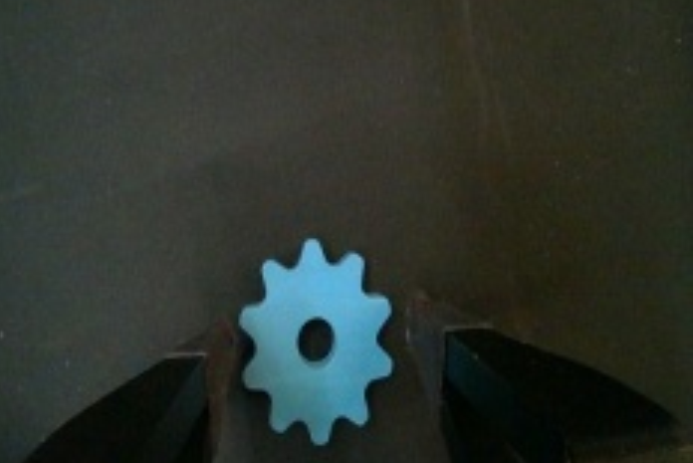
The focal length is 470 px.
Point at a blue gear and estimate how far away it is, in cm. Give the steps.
Position in the image: (312, 392)
Endpoints: (255, 342), (374, 342)
Apparent span = 374 − 255 = 119 px
Physical span ≈ 3.8 cm
Depth = focal length × physical span / apparent span = 470 × 3.8 / 119 = 15.0 cm
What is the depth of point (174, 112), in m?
0.147
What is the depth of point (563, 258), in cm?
15.4
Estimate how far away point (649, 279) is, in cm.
15.5
